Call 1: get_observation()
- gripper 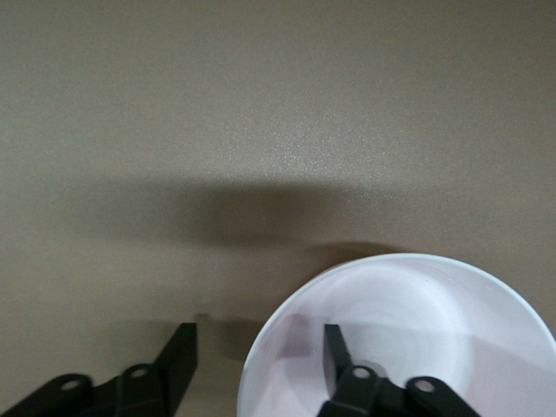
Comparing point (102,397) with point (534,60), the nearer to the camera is point (102,397).
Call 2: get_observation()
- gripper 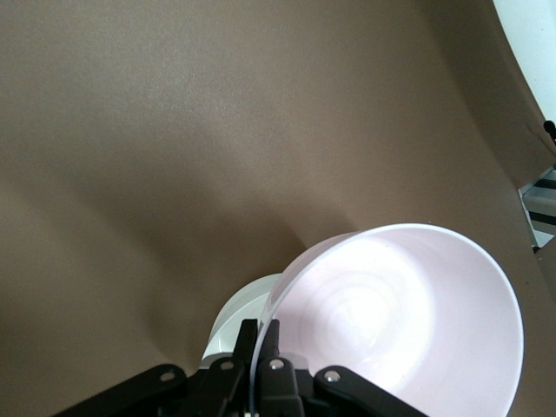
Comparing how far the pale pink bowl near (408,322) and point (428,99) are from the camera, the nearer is the pale pink bowl near (408,322).
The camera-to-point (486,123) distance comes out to 10.2 inches.
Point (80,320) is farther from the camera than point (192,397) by 4.6 inches.
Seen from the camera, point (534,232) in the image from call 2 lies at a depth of 11.8 inches.
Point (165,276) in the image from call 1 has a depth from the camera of 6.3 inches.
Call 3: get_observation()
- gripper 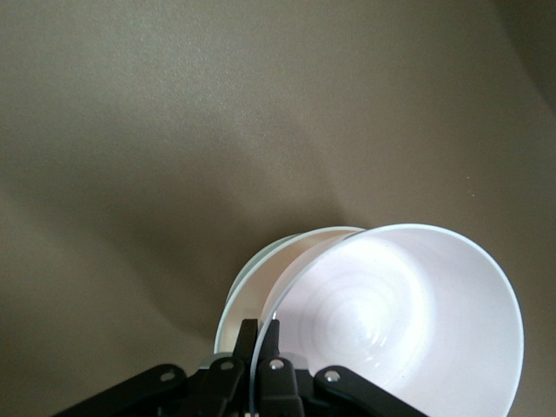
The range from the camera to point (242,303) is 7.3 inches.
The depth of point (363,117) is 7.9 inches.
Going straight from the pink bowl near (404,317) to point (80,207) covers 7.2 inches.
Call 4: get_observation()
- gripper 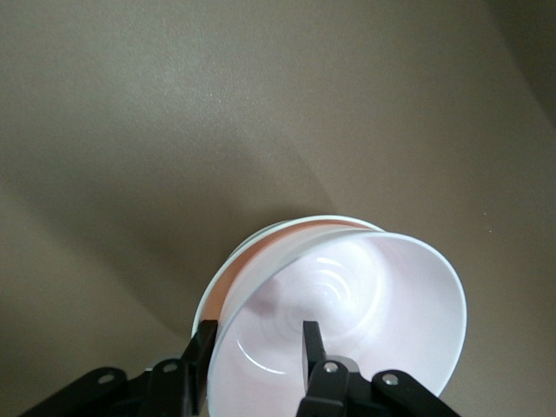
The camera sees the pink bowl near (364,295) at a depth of 7.9 inches.
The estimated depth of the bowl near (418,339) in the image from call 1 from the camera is 6.0 inches.
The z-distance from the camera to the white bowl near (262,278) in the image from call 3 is 7.3 inches.
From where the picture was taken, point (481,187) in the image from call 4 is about 8.7 inches away.
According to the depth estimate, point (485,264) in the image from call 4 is 9.2 inches from the camera.
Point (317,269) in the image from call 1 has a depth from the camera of 6.3 inches.
